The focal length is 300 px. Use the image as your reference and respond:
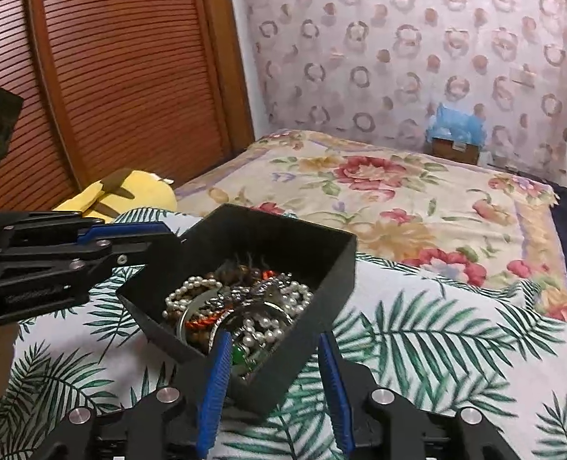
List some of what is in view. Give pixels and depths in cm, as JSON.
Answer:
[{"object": "slatted wardrobe", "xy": [83, 60], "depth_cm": 65.1}, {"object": "palm-leaf cloth", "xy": [447, 336], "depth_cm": 18.4}, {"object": "black open box", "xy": [316, 249], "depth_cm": 22.5}]

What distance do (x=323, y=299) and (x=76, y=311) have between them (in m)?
0.261

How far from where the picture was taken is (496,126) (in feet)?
4.721

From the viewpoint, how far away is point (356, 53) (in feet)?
5.429

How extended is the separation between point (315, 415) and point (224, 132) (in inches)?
51.93

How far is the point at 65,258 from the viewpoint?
0.111 meters

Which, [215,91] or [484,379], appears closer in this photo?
[484,379]

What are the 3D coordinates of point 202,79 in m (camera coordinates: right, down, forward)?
(-0.331, -0.646, 1.119)

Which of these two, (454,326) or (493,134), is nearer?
(454,326)

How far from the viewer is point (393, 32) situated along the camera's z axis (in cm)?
146.2

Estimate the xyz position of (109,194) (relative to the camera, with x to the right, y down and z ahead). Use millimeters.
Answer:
(-421, -97, 639)

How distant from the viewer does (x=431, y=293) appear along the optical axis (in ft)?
0.711

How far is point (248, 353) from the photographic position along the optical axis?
0.598 ft

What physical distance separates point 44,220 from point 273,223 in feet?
0.566

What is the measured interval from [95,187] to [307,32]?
176.2 cm

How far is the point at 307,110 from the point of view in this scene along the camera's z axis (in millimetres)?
2061

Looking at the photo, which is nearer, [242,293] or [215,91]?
[242,293]

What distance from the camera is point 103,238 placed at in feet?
0.460
